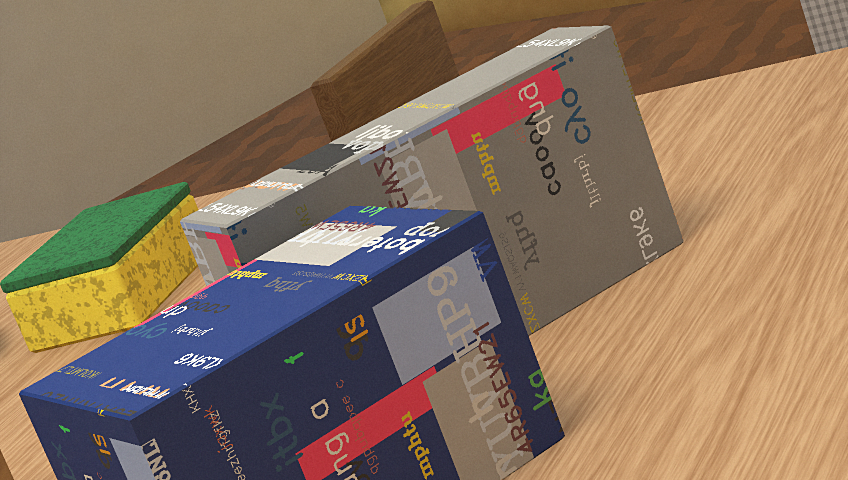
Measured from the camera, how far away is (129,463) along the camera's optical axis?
21.43 inches

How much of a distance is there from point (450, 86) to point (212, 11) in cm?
415.7

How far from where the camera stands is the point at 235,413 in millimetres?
548

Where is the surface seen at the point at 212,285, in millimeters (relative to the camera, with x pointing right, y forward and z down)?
(-65, 621, 14)

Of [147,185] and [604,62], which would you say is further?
[147,185]

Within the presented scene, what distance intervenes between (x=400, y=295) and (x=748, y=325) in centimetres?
13.2

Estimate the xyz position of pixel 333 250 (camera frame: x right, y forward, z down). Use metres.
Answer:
(-0.027, 0.610, 0.003)

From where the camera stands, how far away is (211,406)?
54.4 centimetres

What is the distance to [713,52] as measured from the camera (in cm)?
392.8

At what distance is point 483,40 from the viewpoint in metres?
4.801

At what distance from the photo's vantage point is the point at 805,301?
650mm

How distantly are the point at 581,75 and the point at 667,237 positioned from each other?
0.234ft

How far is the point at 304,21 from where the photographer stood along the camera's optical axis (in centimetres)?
500.3

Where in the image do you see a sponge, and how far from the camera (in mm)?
(103, 270), 886 mm

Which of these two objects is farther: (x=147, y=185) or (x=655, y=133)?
(x=147, y=185)

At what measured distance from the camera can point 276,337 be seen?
0.555 metres

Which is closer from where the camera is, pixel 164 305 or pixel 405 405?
pixel 405 405

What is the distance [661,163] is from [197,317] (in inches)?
12.16
